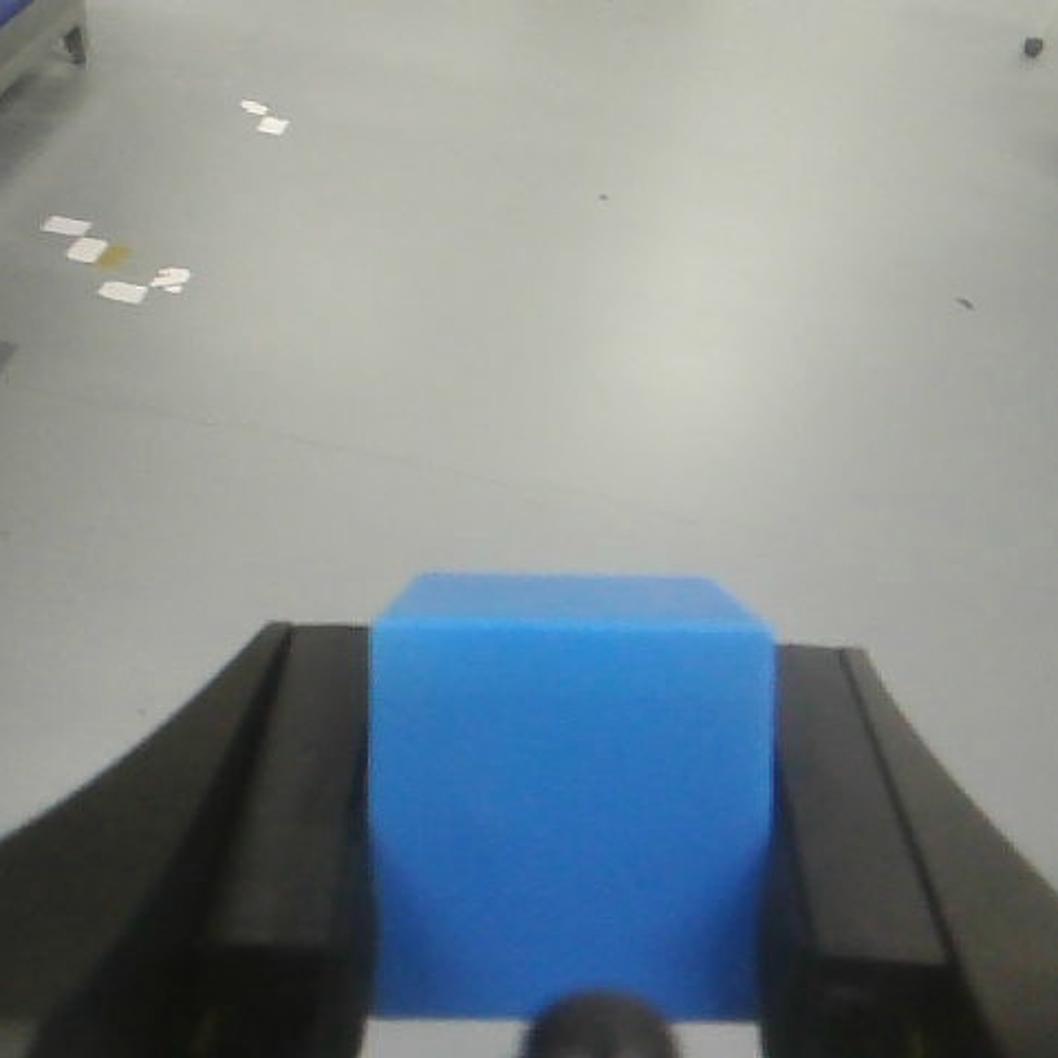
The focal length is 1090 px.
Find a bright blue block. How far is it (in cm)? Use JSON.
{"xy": [571, 728], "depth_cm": 10.8}
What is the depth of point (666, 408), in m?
1.686
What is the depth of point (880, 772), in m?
0.105
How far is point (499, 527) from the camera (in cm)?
145.6
